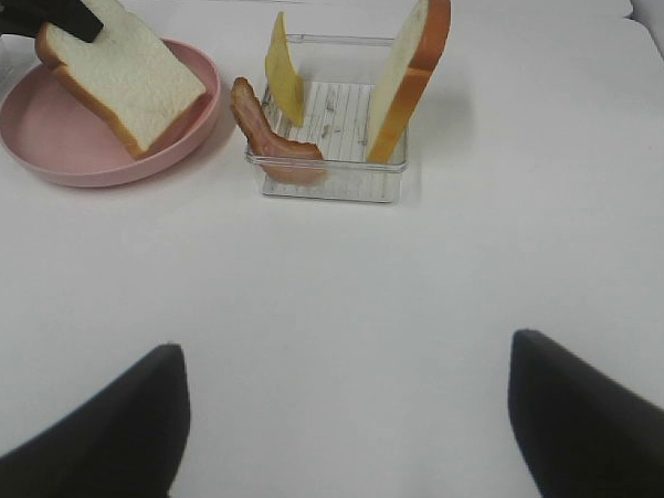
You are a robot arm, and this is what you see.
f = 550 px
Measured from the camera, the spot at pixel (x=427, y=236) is 45.1 centimeters away.
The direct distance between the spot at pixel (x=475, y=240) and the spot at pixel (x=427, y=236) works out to 3.9 centimeters.
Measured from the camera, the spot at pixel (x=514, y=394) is 11.9 centimeters away.
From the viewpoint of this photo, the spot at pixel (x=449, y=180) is 49.1 centimeters away.
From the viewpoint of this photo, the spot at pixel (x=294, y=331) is 39.9 centimeters away.
